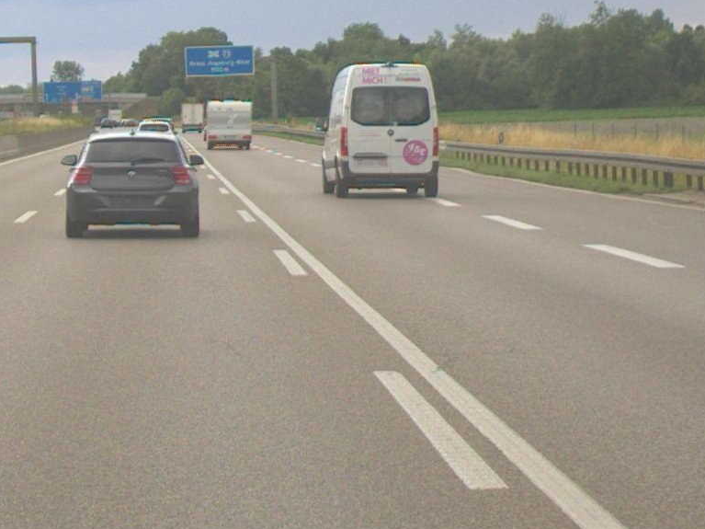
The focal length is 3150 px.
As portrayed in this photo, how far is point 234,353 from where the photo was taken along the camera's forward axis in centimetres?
2086

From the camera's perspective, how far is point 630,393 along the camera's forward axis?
18.0m

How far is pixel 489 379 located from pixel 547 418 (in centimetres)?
232

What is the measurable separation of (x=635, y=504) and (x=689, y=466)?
60.3 inches

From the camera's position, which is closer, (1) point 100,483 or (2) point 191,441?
(1) point 100,483

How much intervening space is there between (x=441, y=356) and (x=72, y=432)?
210 inches

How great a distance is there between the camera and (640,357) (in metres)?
20.4

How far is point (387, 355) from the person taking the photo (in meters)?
20.8

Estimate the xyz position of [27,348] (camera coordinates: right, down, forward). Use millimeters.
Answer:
(-2201, 561, 21243)

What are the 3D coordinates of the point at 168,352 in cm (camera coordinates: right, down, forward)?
(-121, 58, 2083)

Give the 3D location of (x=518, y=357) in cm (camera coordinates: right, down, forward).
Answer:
(109, 60, 2071)

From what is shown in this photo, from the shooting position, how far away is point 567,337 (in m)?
22.6

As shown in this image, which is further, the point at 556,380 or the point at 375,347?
the point at 375,347

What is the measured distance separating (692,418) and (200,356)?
4841 mm

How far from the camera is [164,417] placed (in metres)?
16.4

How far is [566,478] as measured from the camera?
13.7 meters

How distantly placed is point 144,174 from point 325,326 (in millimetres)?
16072

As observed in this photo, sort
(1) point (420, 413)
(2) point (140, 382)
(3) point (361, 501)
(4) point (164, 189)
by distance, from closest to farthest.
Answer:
(3) point (361, 501), (1) point (420, 413), (2) point (140, 382), (4) point (164, 189)

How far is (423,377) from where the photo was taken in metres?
19.0

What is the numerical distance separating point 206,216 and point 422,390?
21728 mm

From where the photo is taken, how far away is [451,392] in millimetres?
17932

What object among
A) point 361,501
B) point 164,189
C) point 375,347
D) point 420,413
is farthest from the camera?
point 164,189

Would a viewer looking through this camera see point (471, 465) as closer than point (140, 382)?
Yes
